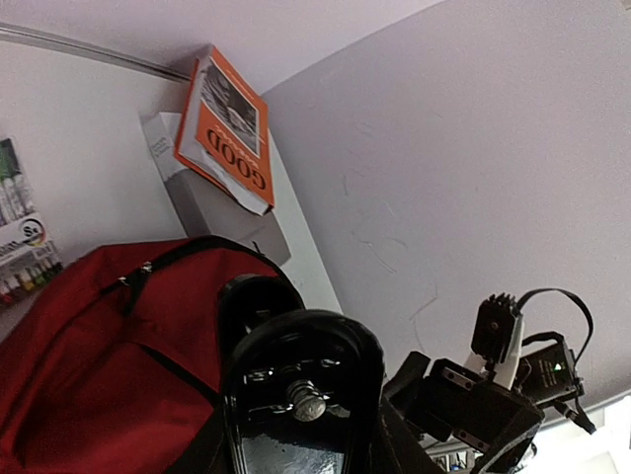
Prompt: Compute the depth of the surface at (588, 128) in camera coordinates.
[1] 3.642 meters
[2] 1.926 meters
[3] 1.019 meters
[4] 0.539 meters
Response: 4

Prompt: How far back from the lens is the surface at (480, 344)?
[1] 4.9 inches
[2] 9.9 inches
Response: 2

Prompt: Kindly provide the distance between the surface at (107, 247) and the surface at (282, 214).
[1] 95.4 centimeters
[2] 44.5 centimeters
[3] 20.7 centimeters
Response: 2

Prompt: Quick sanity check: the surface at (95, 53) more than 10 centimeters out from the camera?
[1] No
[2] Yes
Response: 2

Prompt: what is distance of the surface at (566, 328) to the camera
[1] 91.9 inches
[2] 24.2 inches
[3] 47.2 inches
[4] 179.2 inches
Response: 2

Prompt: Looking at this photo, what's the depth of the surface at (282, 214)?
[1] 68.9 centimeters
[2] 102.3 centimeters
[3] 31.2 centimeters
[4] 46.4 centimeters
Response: 1

